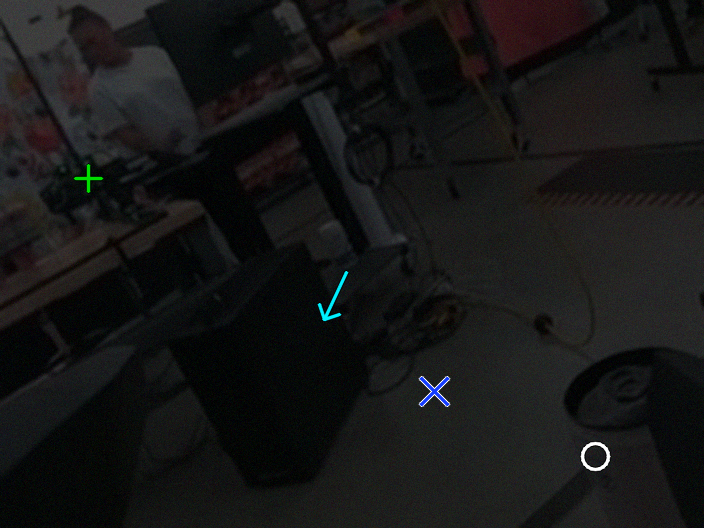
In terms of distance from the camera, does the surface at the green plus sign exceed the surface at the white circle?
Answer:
yes
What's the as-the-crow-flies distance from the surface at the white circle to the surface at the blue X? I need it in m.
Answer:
The distance is about 2.38 meters.
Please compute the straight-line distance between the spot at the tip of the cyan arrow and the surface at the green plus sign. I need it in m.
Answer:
About 1.16 meters apart.
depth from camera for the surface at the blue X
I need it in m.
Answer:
Around 2.67 meters.
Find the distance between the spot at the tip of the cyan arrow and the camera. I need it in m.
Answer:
That's 2.81 meters.
